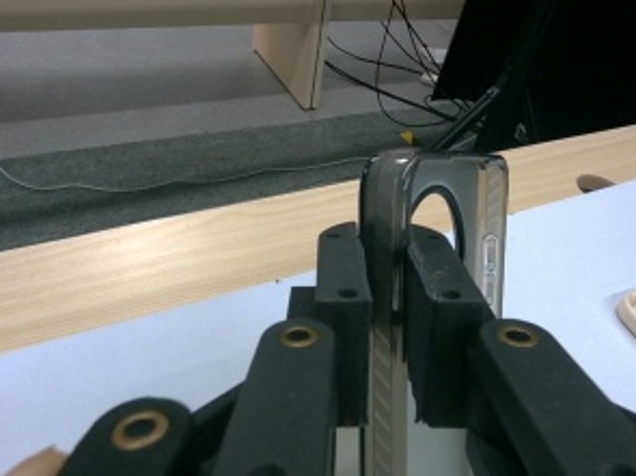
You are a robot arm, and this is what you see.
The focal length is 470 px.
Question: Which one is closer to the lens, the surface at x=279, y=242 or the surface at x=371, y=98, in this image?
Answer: The surface at x=279, y=242.

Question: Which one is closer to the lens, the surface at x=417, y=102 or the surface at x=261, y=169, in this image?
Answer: The surface at x=261, y=169.

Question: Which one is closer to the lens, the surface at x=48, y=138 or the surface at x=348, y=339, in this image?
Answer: The surface at x=348, y=339.

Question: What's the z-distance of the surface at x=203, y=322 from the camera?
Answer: About 0.9 feet.

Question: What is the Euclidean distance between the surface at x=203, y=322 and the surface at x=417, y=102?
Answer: About 5.8 feet.

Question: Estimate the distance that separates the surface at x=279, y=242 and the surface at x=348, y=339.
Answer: About 0.9 feet.

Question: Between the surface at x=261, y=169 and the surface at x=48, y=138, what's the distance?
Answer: About 2.1 feet.

